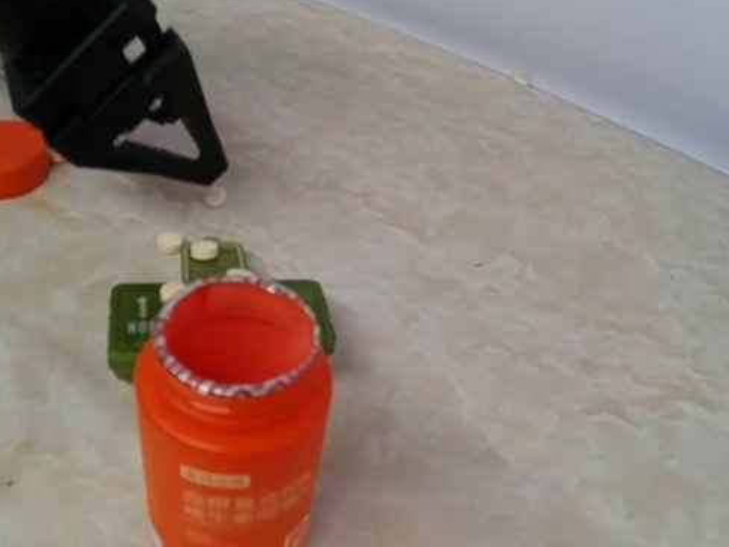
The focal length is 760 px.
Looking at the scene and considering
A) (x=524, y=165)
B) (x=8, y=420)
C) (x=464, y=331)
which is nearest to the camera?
(x=8, y=420)

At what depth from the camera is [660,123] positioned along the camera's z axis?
0.552m

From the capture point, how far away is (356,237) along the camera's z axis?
1.279 feet

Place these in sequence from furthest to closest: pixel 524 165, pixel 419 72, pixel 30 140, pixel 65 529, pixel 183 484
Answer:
pixel 419 72, pixel 524 165, pixel 30 140, pixel 65 529, pixel 183 484

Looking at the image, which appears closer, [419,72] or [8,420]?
[8,420]

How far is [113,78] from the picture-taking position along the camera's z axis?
29.2cm

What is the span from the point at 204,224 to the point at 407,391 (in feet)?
0.452

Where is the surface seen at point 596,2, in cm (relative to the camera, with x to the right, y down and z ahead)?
(16.9, -19.9, 53.3)

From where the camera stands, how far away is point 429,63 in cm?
55.4

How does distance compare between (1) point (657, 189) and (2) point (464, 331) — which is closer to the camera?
(2) point (464, 331)

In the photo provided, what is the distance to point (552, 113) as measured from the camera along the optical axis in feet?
1.725

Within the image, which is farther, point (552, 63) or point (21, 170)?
point (552, 63)

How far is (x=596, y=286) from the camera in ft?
1.276

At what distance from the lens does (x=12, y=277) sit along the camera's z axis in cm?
33.3

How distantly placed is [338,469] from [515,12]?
418mm

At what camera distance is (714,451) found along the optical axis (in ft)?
1.038

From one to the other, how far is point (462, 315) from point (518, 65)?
0.308 m

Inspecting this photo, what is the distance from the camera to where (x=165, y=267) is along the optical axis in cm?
35.3

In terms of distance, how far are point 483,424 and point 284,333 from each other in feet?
0.453

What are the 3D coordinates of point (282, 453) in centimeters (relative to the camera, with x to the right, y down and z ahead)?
(-2.1, 4.5, 19.0)

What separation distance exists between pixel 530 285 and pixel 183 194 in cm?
18.5

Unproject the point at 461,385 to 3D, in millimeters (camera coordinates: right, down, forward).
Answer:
(42, 48, 325)

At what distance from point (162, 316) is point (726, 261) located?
0.357 metres
